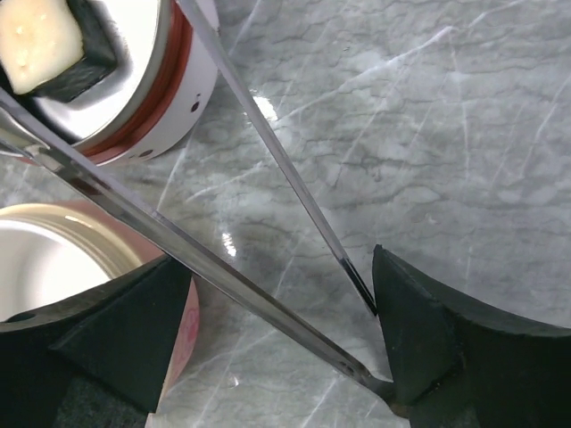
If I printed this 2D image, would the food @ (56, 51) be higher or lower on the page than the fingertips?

higher

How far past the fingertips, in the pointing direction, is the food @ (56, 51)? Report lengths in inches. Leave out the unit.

2.7

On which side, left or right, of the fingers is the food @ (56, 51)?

left

